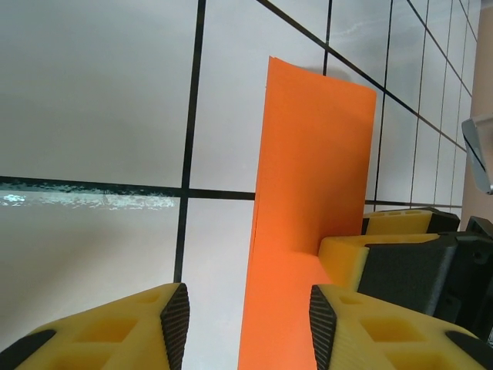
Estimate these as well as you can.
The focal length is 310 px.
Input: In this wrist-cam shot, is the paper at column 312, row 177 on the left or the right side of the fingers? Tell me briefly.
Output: Easy: right.
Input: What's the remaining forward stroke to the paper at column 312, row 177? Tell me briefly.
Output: That'd be 0.099 m.
